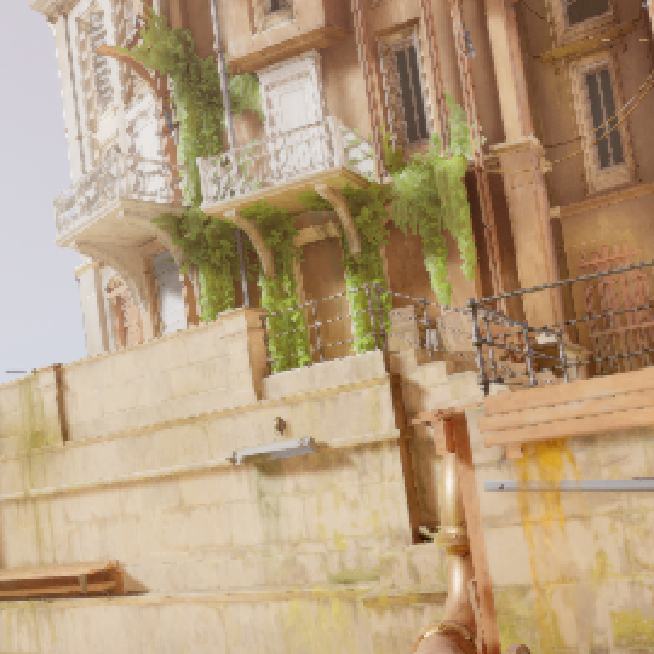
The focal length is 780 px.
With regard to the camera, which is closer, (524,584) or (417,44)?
(524,584)

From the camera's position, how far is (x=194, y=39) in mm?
21462

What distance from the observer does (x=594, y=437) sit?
241 inches

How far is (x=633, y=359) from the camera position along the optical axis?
16.4 metres

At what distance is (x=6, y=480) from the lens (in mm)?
17120

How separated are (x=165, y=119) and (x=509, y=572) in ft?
56.5

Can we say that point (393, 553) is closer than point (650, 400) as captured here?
No

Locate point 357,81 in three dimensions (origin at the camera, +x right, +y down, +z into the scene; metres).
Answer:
(0.85, -5.70, 18.97)

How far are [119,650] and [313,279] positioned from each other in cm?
910

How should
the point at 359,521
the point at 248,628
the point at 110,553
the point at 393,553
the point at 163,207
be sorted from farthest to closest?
the point at 163,207, the point at 110,553, the point at 248,628, the point at 359,521, the point at 393,553

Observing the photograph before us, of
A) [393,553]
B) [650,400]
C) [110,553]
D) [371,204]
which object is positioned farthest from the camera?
[371,204]

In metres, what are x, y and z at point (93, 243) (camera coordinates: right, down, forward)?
(-5.90, -2.05, 21.80)

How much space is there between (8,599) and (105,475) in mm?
3936

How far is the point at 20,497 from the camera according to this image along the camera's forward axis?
16.5m

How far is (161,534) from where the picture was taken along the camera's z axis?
1403 centimetres

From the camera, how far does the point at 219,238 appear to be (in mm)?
19919

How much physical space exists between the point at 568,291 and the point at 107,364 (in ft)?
32.4

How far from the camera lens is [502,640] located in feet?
20.8

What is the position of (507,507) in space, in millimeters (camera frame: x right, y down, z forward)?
(1573, 1574, 6441)

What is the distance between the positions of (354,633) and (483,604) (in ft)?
14.7

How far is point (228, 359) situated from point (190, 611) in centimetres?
427

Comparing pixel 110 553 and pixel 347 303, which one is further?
pixel 347 303

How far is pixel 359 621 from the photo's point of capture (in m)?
10.9
